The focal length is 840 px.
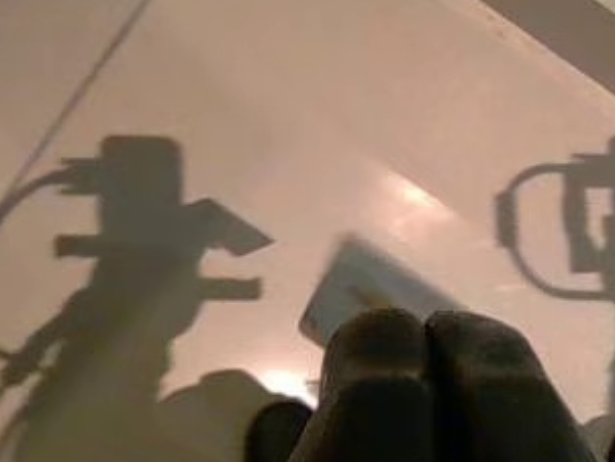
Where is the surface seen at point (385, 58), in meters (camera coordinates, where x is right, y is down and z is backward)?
(0.063, -0.138, -0.669)

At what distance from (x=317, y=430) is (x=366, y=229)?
0.584 meters

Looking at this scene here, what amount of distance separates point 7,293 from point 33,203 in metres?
0.070

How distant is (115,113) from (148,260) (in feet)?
0.380

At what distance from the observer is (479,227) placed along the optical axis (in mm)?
665

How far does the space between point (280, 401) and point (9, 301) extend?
218mm

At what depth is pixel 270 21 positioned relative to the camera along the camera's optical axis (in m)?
0.664

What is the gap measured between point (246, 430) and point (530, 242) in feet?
0.898

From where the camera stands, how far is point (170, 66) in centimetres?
65.6

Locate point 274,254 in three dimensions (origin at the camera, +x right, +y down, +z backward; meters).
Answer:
(-0.025, 0.019, -0.651)

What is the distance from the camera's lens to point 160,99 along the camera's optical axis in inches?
25.72

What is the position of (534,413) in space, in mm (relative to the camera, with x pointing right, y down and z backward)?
(20, 16, -69)

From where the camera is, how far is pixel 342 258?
0.655 m

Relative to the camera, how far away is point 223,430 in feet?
2.088

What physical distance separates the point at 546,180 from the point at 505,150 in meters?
0.043

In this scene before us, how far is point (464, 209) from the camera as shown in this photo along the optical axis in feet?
2.182

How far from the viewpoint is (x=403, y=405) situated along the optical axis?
0.072m

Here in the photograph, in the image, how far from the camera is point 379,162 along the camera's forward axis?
26.08 inches
